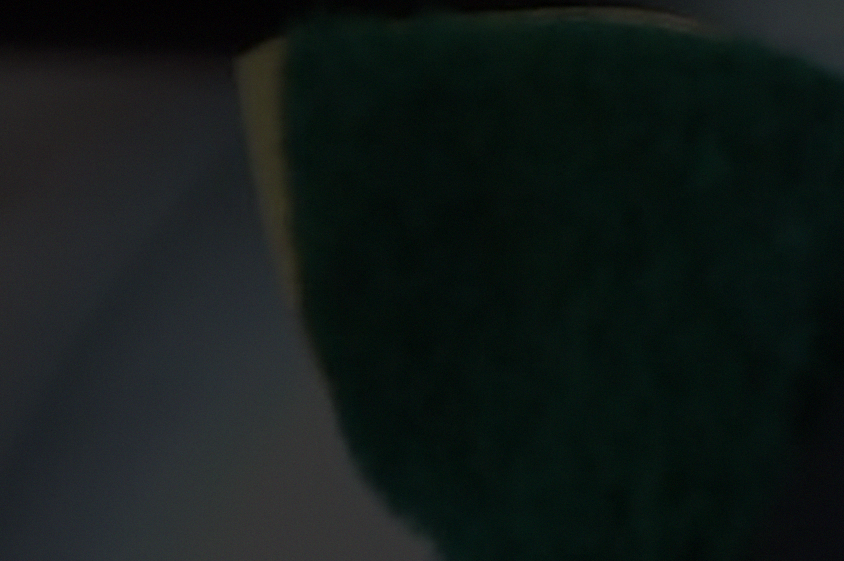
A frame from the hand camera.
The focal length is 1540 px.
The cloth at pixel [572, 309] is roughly 2 in across.
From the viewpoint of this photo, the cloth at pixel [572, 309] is 5 in away.
